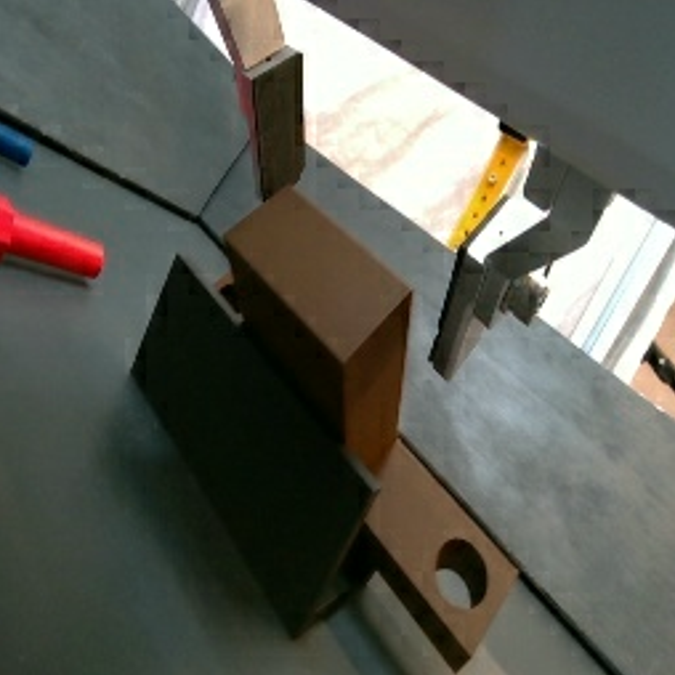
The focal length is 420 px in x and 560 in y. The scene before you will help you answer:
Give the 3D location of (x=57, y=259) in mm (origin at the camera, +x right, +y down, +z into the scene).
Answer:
(-142, -30, 206)

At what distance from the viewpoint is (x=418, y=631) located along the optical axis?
184mm

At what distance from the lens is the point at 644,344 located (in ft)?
1.52

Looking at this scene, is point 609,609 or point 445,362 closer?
point 445,362

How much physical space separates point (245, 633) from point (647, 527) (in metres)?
0.34

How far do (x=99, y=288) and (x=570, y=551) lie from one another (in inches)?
14.04

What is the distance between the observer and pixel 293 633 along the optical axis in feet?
0.45

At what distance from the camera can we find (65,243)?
208 millimetres

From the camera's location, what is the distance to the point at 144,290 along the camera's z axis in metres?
0.27

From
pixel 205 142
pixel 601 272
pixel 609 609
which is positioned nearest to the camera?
pixel 609 609

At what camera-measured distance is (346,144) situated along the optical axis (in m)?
0.65

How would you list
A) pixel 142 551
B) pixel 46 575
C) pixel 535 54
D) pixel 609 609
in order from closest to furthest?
pixel 535 54 < pixel 46 575 < pixel 142 551 < pixel 609 609

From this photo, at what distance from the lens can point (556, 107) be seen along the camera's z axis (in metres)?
0.06

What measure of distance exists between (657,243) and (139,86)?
1.914 feet

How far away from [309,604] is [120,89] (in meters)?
0.45

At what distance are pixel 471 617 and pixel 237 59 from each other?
162 mm

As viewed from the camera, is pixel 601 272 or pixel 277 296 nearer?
pixel 277 296

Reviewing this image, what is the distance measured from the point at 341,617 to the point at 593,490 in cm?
28.3

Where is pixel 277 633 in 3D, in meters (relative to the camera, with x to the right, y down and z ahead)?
(-0.020, 0.073, 0.134)

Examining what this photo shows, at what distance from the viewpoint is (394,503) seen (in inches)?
6.60

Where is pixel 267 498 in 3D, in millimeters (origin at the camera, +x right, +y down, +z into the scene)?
(-25, 43, 148)

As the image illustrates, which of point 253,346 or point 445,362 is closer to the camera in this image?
point 445,362

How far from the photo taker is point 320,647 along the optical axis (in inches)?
5.58
